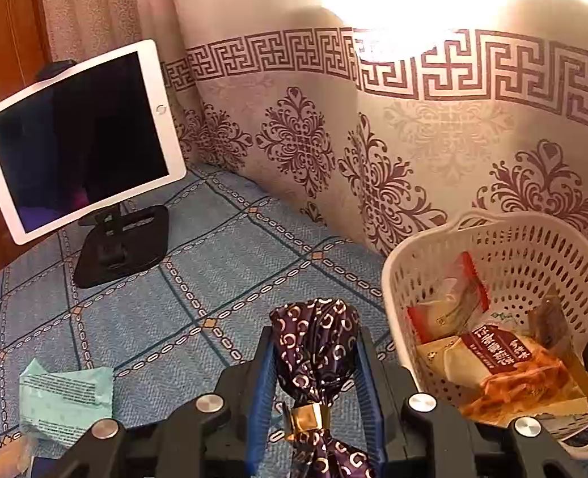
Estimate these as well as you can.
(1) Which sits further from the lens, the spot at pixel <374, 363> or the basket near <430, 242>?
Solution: the basket near <430, 242>
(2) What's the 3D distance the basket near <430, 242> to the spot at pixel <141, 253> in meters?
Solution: 0.335 meters
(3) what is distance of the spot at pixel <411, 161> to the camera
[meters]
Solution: 0.240 meters
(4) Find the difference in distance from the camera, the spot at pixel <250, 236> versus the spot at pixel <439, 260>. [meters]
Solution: 0.168 meters
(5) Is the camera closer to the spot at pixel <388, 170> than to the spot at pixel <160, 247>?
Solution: yes
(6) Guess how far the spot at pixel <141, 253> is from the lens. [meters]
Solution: 0.406 meters
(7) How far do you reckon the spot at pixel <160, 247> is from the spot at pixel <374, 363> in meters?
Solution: 0.371 meters
